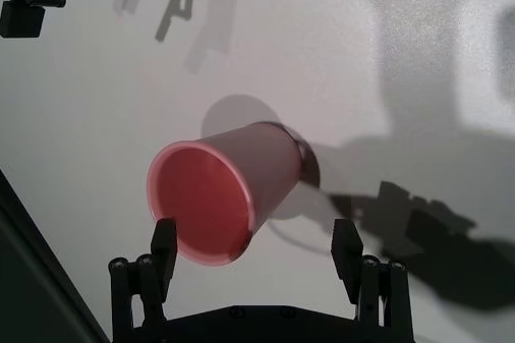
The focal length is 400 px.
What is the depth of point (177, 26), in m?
0.29
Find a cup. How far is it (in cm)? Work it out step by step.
Location: (218, 195)
Endpoints: (152, 215), (299, 178)
Size in the image = sqrt((299 - 152)**2 + (215 - 178)**2) = 152 px
Actual size ~ 9.3 cm
Distance = focal length * actual size / size in the image = 400 * 9.3 / 152 = 24.5 cm
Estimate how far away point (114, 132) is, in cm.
35.0
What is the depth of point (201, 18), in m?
0.28
